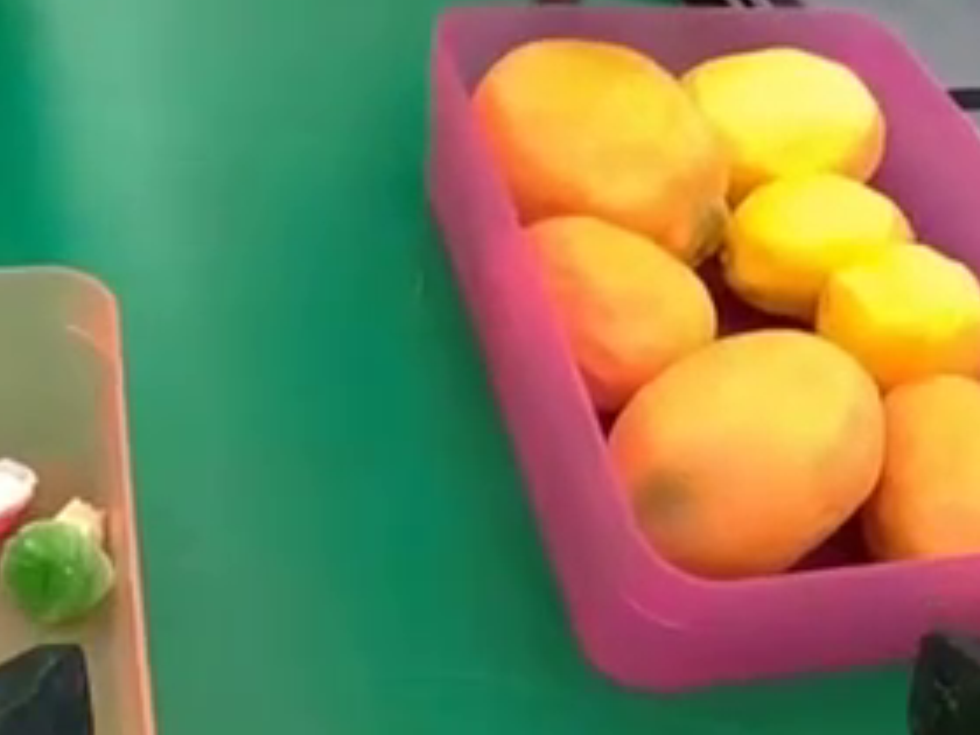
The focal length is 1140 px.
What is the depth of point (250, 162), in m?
0.447
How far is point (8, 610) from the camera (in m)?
0.311
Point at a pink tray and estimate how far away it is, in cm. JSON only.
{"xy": [680, 631], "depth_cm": 29.1}
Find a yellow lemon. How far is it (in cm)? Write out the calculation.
Position in the image: (813, 218)
Endpoints: (740, 290), (867, 185)
Span in the image = sqrt((867 - 740)^2 + (290 - 185)^2) = 165 px
Real span: about 5.9 cm
Depth = focal length * real span / span in the image = 1140 * 5.9 / 165 = 40.8 cm
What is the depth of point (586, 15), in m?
0.430
